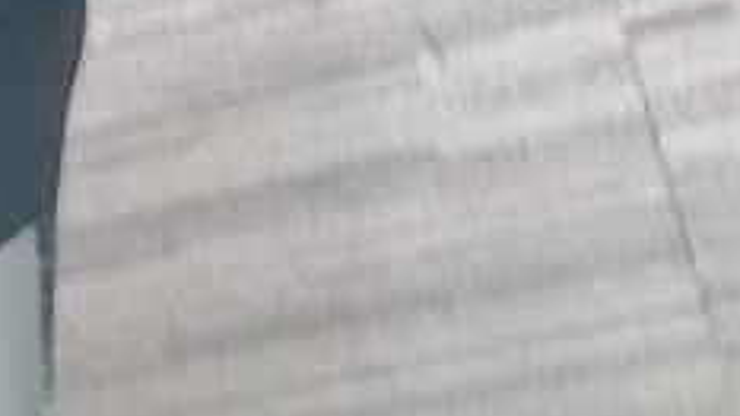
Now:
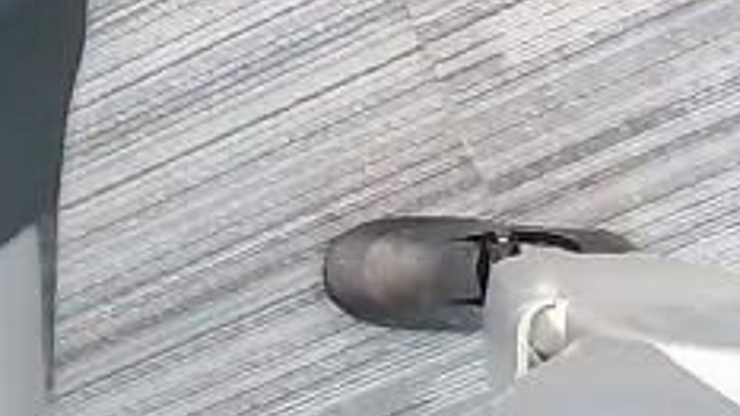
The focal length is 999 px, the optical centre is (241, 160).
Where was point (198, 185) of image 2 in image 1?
[428, 407]
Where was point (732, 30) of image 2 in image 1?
out of view
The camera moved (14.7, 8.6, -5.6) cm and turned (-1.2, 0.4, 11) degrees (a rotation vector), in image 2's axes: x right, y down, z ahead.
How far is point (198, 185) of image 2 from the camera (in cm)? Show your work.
Match in image 1: (428, 407)
Lens distortion: small
Without the rotation = (428, 407) rotated by (1.2, -0.4, -11) degrees = (461, 345)
Disparity in x = 461 - 198 = 263 px
Pixels from centre = 461 - 241 = 220 px
Depth = (focal length × move right - pixels from centre × move ahead) / disparity = (999 × 14.7 - 220 × (-5.6)) / 263 = (14685.3 - (-1232)) / 263 = 15917.3 / 263 = 60.5 cm
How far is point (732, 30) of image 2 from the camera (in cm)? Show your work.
Match in image 1: out of view, so can't triangulate
Estimated depth ≈ 55.8 cm
